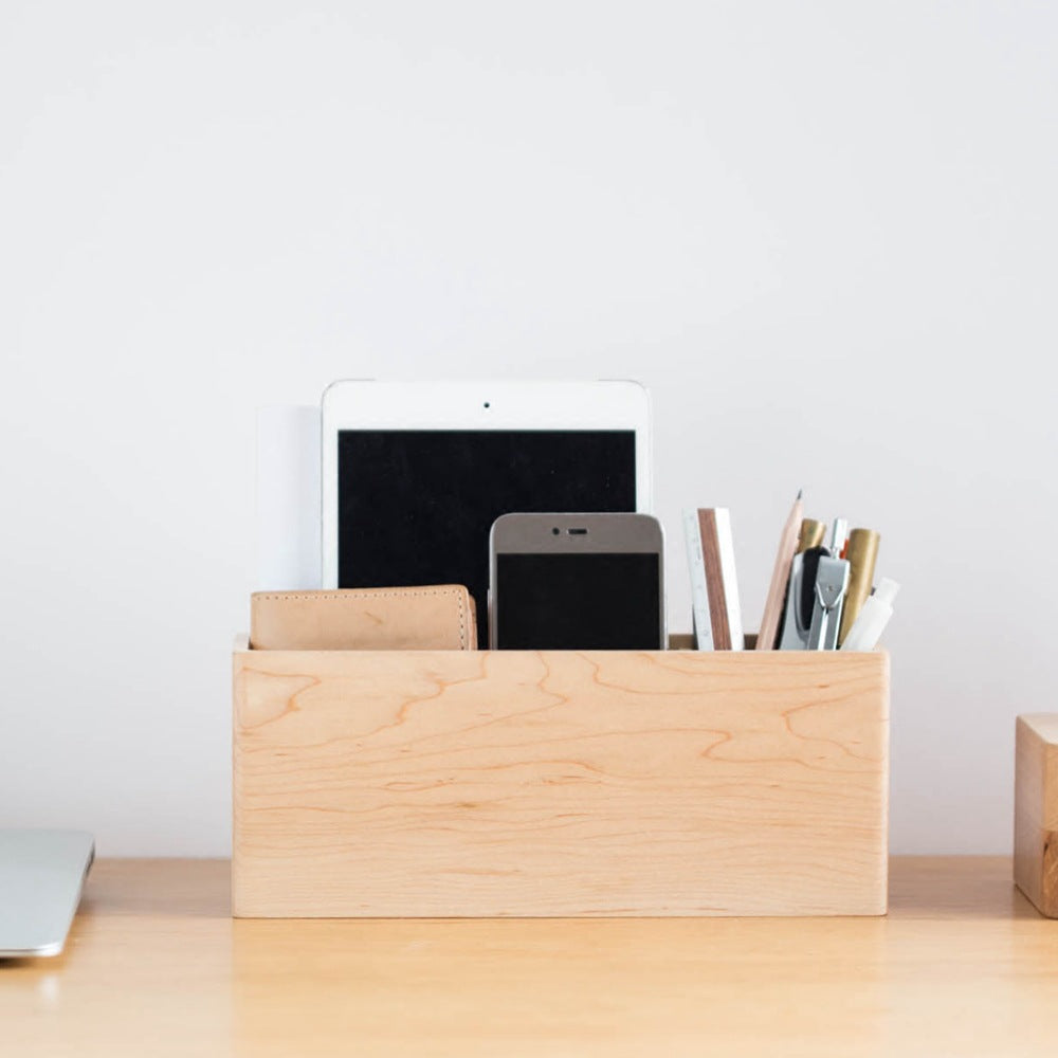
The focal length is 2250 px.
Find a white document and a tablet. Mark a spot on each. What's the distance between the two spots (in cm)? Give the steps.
White document: at (289, 497), depth: about 94.4 cm
Tablet: at (468, 471), depth: about 95.8 cm
Gap across the image: about 7.5 cm
Depth gap = 95.8 - 94.4 = 1.4 cm
Straight-line distance = sqrt(gap across the image^2 + depth gap^2) = sqrt(7.5^2 + 1.4^2) = 7.6 cm
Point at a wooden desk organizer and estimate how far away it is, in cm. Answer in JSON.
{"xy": [560, 782], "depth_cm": 87.0}
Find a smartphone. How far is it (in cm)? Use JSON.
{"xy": [576, 582], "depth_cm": 88.8}
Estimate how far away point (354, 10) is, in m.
1.035
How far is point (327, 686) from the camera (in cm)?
86.9
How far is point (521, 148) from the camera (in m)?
1.041
